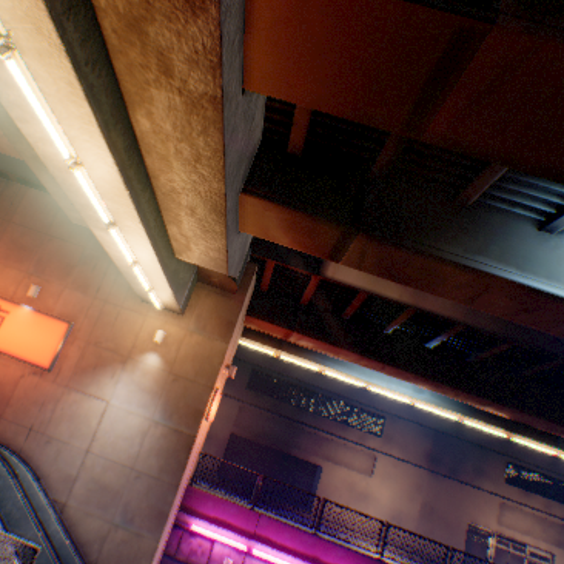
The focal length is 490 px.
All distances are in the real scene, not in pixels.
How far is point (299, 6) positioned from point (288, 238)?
6.53 metres

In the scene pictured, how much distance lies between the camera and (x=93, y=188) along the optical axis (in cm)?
793

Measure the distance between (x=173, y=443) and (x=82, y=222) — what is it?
753cm

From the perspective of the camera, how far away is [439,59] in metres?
5.29

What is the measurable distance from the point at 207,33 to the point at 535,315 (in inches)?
373

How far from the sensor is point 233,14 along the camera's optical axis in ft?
15.9

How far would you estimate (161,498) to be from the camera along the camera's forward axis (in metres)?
15.3

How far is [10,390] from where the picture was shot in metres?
15.6

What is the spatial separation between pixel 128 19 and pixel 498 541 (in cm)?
4697

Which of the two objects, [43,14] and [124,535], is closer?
[43,14]

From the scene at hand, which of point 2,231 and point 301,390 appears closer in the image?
point 2,231

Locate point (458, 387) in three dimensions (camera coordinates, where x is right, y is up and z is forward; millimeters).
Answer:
(6842, -4030, 20707)

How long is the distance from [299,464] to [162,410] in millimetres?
28174

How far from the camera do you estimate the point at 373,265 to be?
11364mm

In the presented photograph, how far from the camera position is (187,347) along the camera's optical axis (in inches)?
651

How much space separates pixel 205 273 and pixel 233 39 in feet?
38.8

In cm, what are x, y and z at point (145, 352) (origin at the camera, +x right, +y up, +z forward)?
(-460, -225, 1635)

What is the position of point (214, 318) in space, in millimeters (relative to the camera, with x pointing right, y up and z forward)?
(-2366, -1157, 16884)

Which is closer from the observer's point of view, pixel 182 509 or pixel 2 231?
pixel 2 231

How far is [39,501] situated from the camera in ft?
47.4

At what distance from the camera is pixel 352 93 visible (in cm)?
617

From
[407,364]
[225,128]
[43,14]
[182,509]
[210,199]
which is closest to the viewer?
[43,14]

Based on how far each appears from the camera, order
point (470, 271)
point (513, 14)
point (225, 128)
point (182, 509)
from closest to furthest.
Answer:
point (513, 14), point (225, 128), point (470, 271), point (182, 509)
